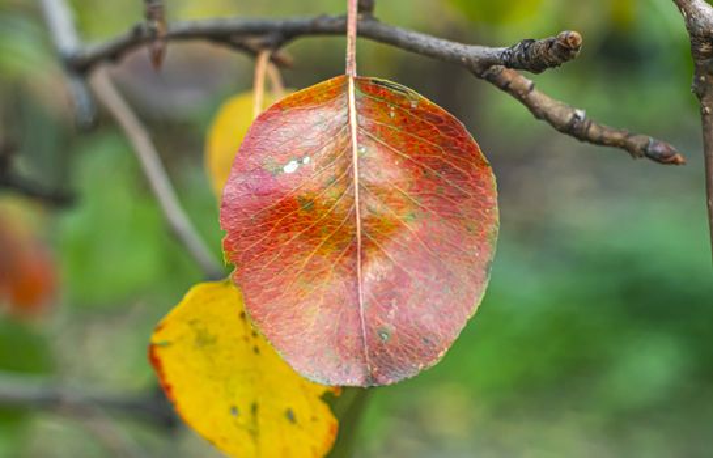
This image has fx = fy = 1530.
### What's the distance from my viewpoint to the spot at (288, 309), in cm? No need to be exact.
30 centimeters

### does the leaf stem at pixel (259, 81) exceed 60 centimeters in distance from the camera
No

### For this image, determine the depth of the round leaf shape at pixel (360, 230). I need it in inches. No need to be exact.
12 inches

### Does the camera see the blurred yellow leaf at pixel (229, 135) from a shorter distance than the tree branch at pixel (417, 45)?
No

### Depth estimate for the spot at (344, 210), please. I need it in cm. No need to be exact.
31 centimeters

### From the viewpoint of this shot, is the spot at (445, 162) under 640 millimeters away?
Yes

